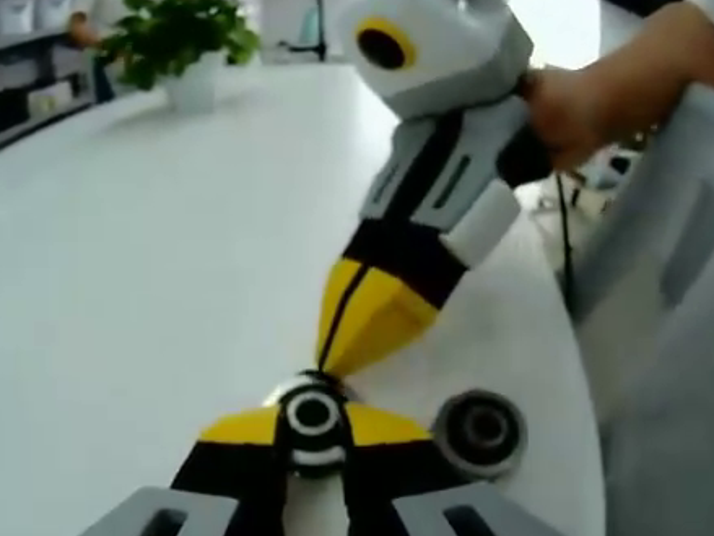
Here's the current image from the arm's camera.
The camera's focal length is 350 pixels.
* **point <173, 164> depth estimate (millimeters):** 368
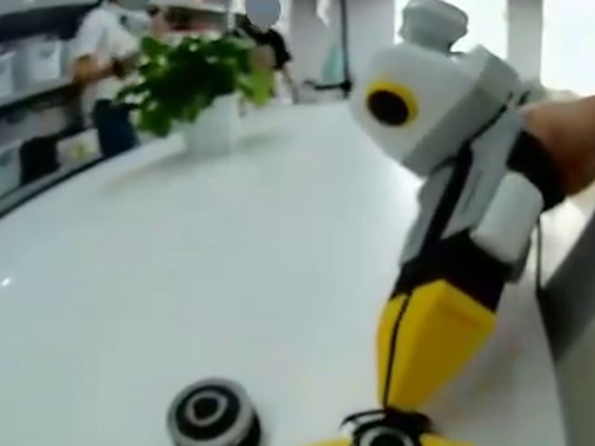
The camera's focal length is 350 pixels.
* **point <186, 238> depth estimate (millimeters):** 363
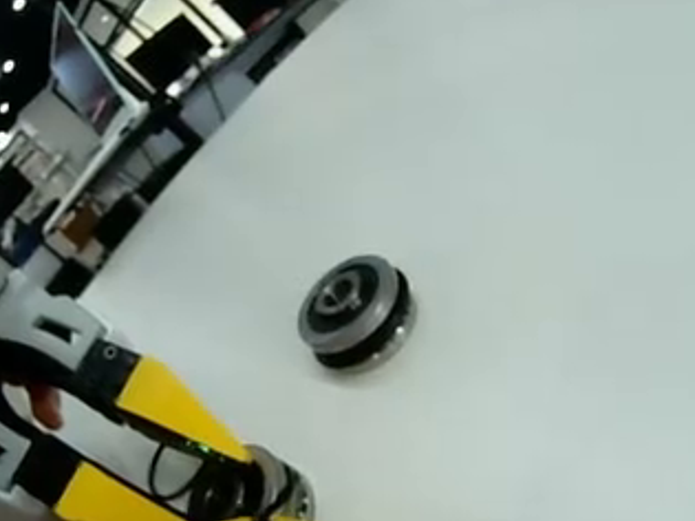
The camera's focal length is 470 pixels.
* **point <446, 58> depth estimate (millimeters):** 331
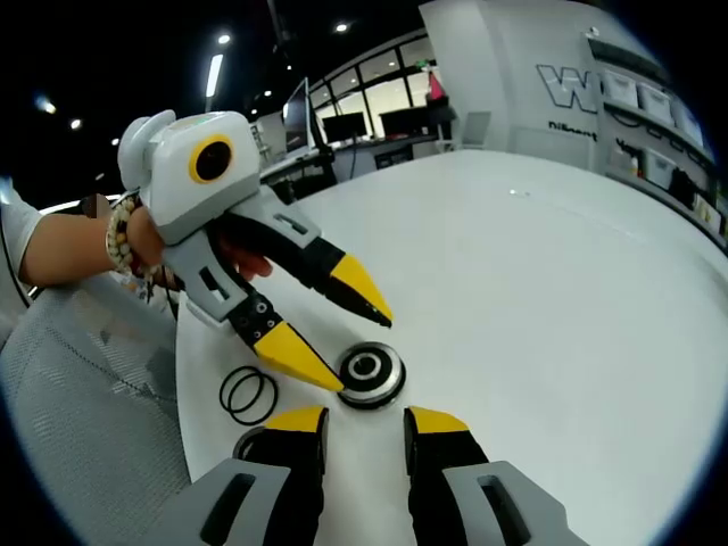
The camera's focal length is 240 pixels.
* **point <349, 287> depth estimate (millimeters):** 138
